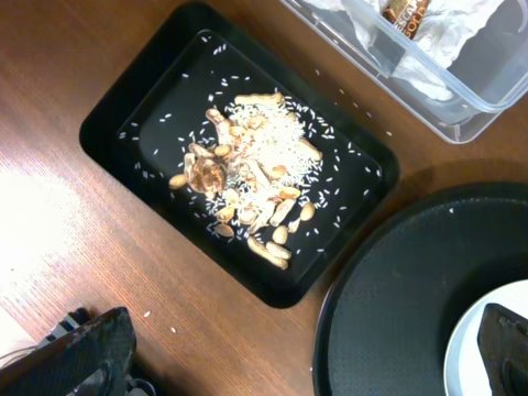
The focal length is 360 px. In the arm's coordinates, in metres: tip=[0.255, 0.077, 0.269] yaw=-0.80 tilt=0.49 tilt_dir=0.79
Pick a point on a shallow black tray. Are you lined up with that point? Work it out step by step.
Shallow black tray: pixel (197, 53)
Going straight down, the gripper lands at: (313, 241)
Offset right in the image ≈ -0.125 m
Offset up in the image ≈ 0.200 m
Image right, in the arm's axes = (cos(yaw), sin(yaw)) = (cos(-0.80), sin(-0.80)) = (0.697, -0.717)
Image up, in the arm's axes = (-sin(yaw), cos(yaw)) = (0.717, 0.697)
Move = offset right · image right + offset up · image up = -0.125 · (0.697, -0.717) + 0.200 · (0.717, 0.697) = (0.056, 0.229) m
New position = tip + move = (0.255, 0.077) + (0.056, 0.229) = (0.311, 0.306) m
Distance to move = √(0.056² + 0.229²) = 0.236 m
Lined up (within 0.02 m)? 0.236 ≥ 0.02, so no
